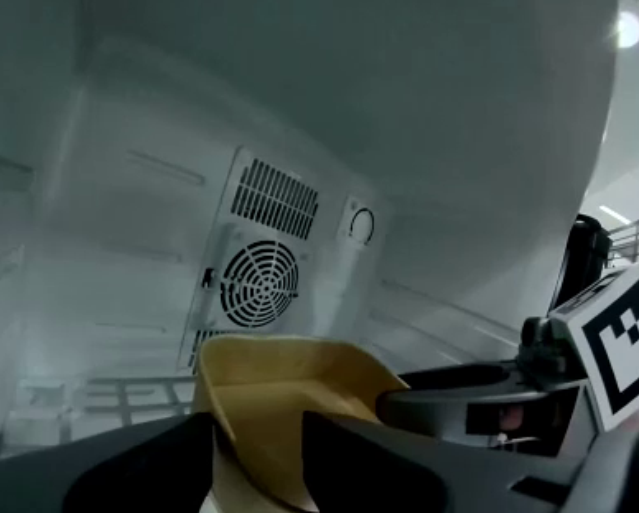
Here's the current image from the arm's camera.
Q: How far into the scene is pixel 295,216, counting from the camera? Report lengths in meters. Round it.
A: 0.24 meters.
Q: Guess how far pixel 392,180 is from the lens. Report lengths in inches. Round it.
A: 10 inches.
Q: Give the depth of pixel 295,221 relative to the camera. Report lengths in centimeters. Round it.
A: 24 centimeters.
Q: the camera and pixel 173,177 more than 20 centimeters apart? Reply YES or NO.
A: NO.
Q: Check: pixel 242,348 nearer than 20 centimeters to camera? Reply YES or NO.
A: YES.
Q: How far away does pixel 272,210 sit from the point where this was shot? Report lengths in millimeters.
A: 214 millimeters.
